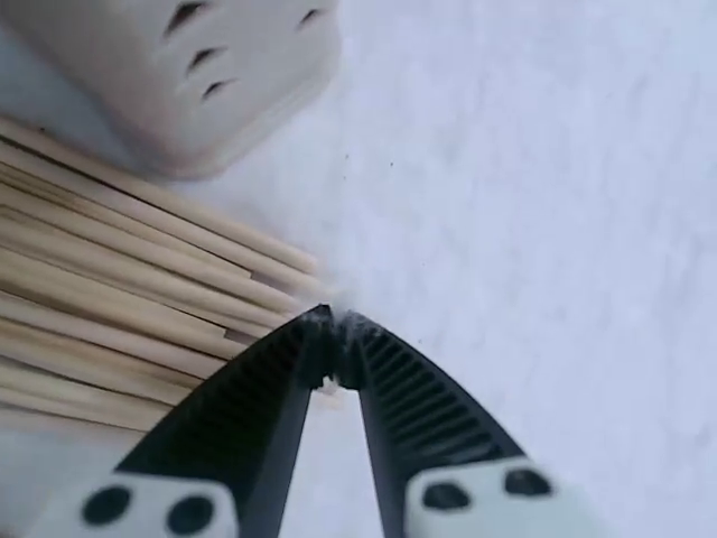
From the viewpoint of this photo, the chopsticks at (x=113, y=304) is 14.5 centimeters away.
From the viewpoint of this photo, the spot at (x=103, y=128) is 15.4 centimeters away.
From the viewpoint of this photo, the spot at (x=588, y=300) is 17.1 centimeters away.
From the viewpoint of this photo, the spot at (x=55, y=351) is 14.3 centimeters away.
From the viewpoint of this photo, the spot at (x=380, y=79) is 16.6 centimeters away.
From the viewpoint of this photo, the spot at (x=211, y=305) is 15.1 centimeters away.
